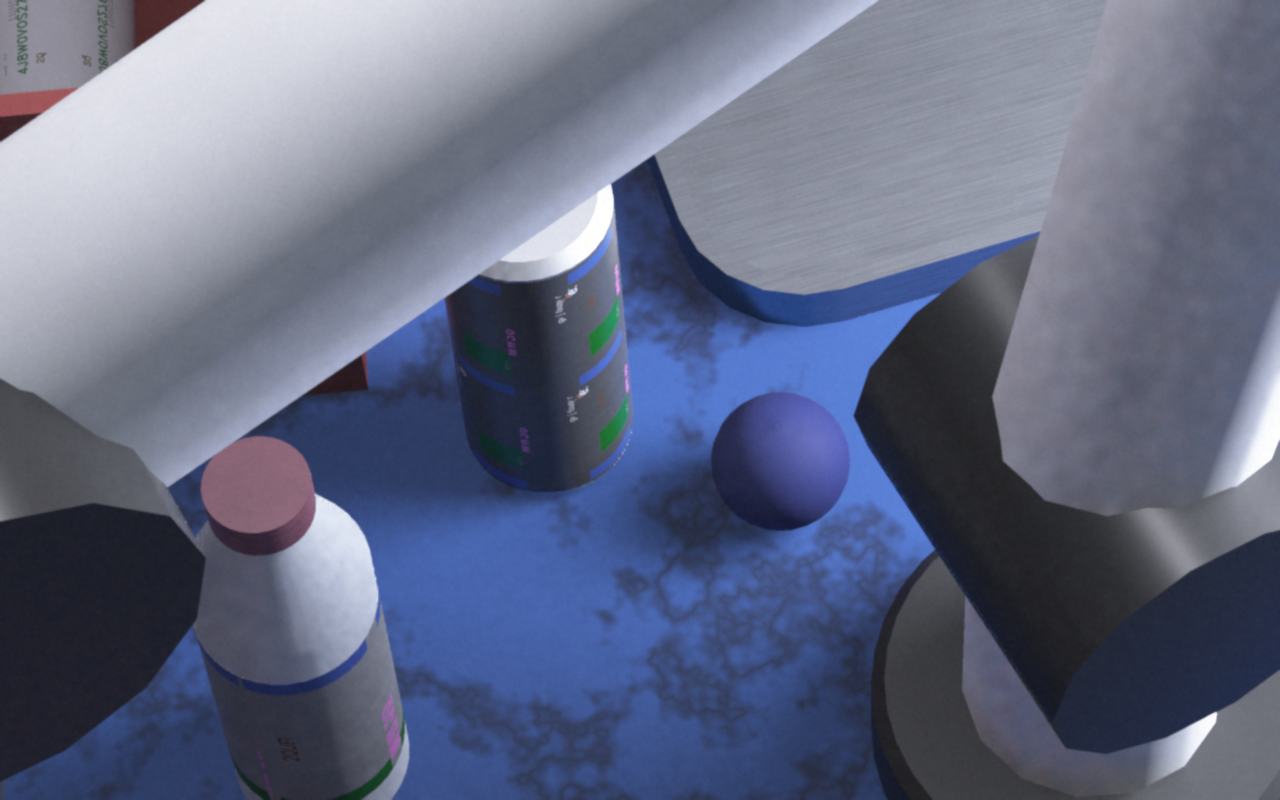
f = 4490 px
Does the ball near (x=780, y=461) fit in 0.02 m of space side to side?
Answer:
no
Between the can near (x=547, y=356) and the ball near (x=780, y=461), how far is it? Measure in meters. Leave out the unit.
Answer:
0.08
How far does the ball near (x=780, y=461) lie from the point of view of this shot? Measure in meters. Leave out the unit.
Answer:
1.36
Range to the bottle near (x=295, y=634)? Measure in meters. Leave out the unit.
Answer:
1.24
